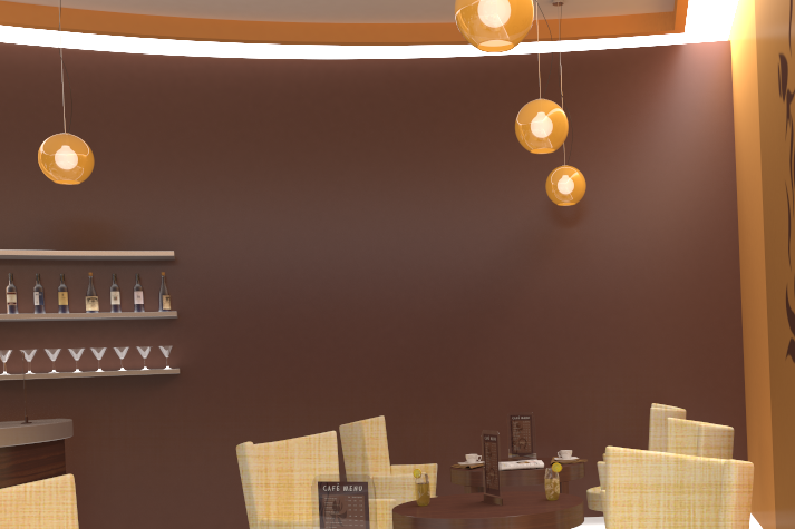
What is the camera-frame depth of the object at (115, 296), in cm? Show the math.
Opposite edges: (114, 274), (116, 312)
Real size parallel to the image plane: about 28.2 cm
Size in the image = sqrt((116 - 114)^2 + (312 - 274)^2) = 38 px
Focal length: about 990 px
Distance from the camera = focal length * real size / size in the image = 990 * 28.2 / 38 = 734.7 cm
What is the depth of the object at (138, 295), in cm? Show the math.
Opposite edges: (137, 274), (139, 312)
Real size parallel to the image plane: about 28.1 cm
Size in the image = sqrt((139 - 137)^2 + (312 - 274)^2) = 38 px
Distance from the camera = focal length * real size / size in the image = 990 * 28.1 / 38 = 732.1 cm
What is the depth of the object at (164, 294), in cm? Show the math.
Opposite edges: (163, 272), (164, 311)
Real size parallel to the image plane: about 29.4 cm
Size in the image = sqrt((164 - 163)^2 + (311 - 272)^2) = 39 px
Distance from the camera = focal length * real size / size in the image = 990 * 29.4 / 39 = 746.3 cm
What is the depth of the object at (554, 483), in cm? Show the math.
Opposite edges: (554, 460), (551, 500)
Real size parallel to the image plane: about 18.7 cm
Size in the image = sqrt((554 - 551)^2 + (500 - 460)^2) = 40 px
Distance from the camera = focal length * real size / size in the image = 990 * 18.7 / 40 = 462.8 cm
